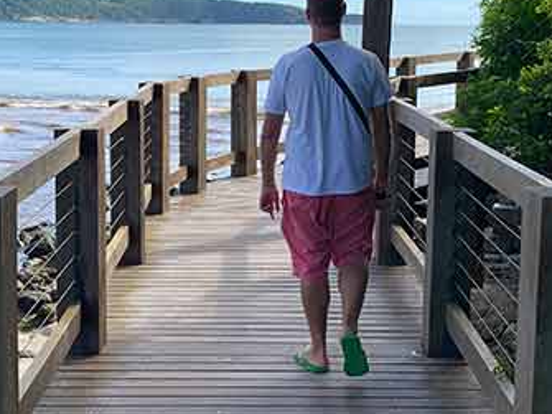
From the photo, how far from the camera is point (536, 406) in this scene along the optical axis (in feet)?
10.2

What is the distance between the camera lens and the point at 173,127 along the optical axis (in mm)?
27008

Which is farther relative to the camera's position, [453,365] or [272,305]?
[272,305]

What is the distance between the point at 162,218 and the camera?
8699 mm

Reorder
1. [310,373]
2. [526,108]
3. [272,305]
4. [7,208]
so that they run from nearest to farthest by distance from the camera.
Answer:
[7,208]
[310,373]
[272,305]
[526,108]

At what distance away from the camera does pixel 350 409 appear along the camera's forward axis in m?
4.40

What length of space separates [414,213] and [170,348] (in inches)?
89.6

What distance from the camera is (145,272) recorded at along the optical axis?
679cm

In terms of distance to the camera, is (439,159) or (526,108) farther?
(526,108)

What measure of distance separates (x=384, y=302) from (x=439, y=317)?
106cm

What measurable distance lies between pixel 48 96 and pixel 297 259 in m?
36.6

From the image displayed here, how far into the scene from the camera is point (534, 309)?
3072 millimetres

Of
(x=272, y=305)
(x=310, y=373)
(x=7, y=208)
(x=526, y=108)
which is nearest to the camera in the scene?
(x=7, y=208)

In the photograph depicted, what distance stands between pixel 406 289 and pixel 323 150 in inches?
82.0

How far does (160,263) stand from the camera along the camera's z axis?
706 centimetres

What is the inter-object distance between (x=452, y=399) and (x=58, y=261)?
1864mm

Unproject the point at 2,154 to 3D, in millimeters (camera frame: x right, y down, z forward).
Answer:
(-5750, -1112, 22785)

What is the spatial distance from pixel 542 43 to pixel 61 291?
5.71m

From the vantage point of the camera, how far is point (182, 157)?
33.0 ft

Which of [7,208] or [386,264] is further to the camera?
[386,264]

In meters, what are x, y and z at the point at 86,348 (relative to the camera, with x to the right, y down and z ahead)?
(-0.88, 0.65, 5.03)

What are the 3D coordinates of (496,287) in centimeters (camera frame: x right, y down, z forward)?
(164, 60, 807)

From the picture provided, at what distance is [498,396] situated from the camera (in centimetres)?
382
